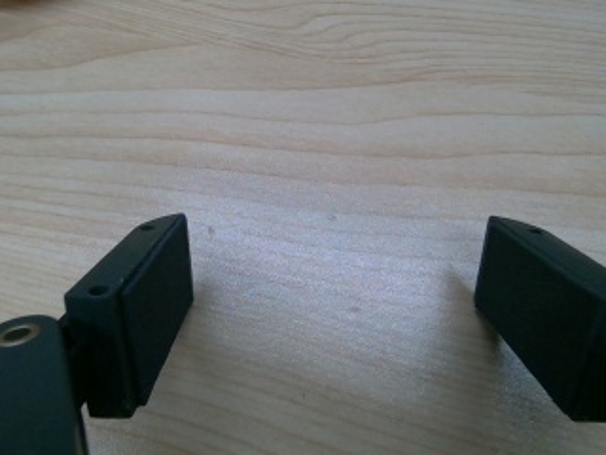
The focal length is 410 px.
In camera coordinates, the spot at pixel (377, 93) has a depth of 13.5 cm.
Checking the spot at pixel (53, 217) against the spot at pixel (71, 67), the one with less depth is the spot at pixel (53, 217).
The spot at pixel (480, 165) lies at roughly 12.1 cm from the camera.
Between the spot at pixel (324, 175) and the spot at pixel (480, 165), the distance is 4.6 cm.
